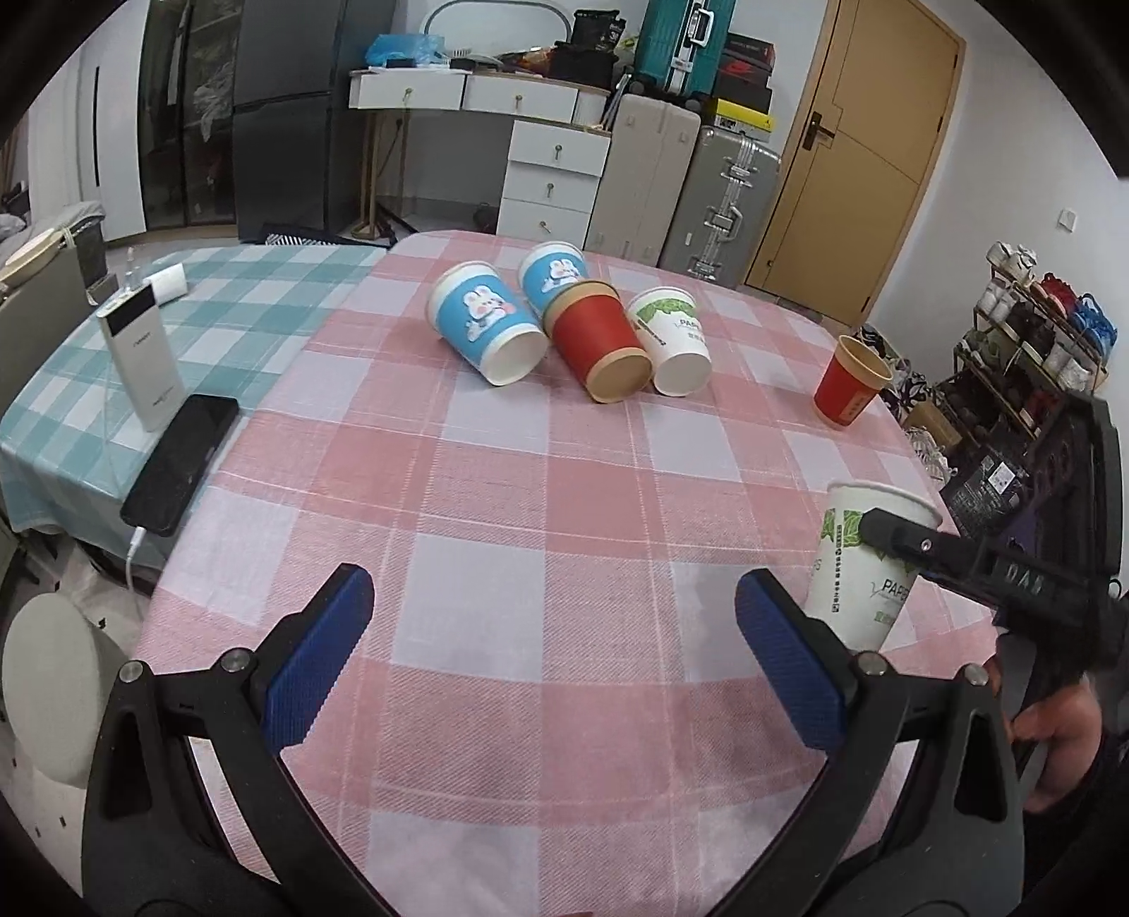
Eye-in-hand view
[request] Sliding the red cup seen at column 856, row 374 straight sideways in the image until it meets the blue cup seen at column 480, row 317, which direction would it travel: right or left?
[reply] left
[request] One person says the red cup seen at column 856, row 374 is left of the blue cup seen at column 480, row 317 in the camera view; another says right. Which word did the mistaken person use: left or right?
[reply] left
